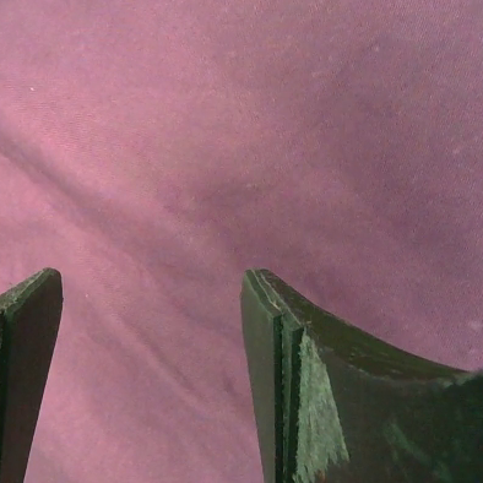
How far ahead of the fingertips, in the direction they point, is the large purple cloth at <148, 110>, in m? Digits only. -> 0.092
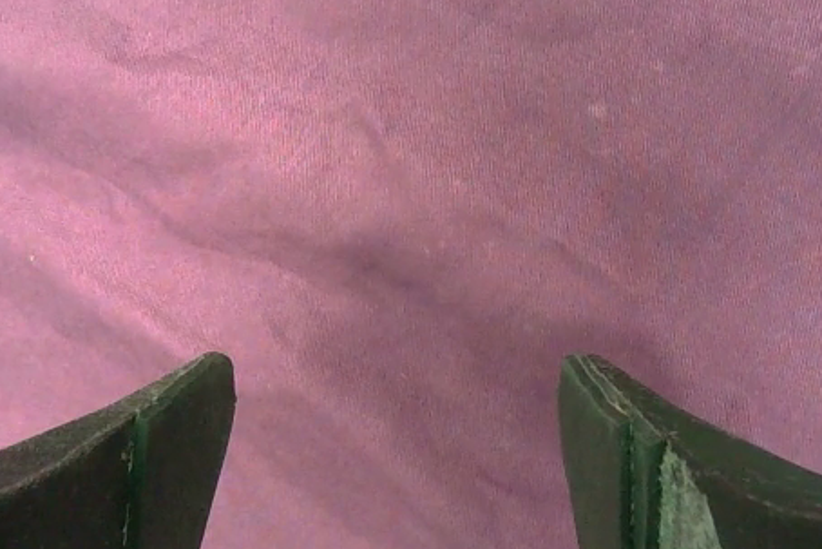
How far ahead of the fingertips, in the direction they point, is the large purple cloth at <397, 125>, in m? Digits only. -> 0.060
